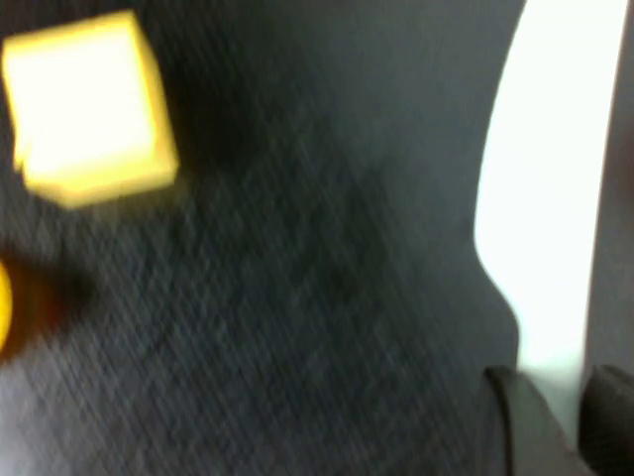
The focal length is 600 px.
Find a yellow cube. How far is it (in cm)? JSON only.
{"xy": [89, 108], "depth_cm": 16.9}
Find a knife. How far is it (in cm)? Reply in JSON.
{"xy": [545, 149], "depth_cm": 12.0}
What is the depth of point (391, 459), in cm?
20.5
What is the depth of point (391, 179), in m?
0.209
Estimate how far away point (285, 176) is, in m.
0.206
